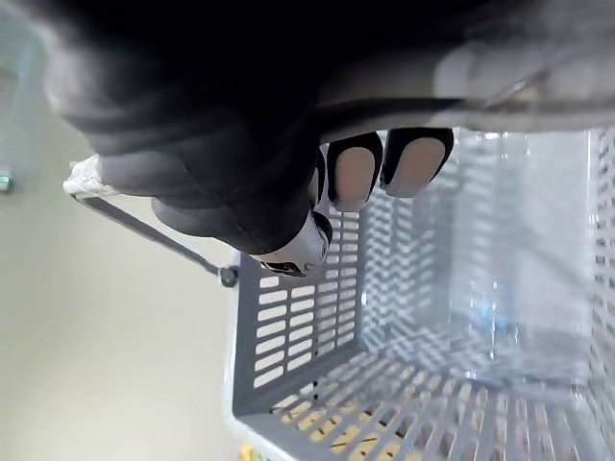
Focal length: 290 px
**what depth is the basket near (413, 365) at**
Somewhere near 0.333 meters.

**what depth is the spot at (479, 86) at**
Somewhere near 0.061 meters.

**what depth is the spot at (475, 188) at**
Somewhere near 0.297 meters.

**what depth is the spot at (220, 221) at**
Somewhere near 0.075 meters.

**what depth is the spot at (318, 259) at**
Somewhere near 0.108 meters.

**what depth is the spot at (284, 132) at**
Somewhere near 0.059 meters.

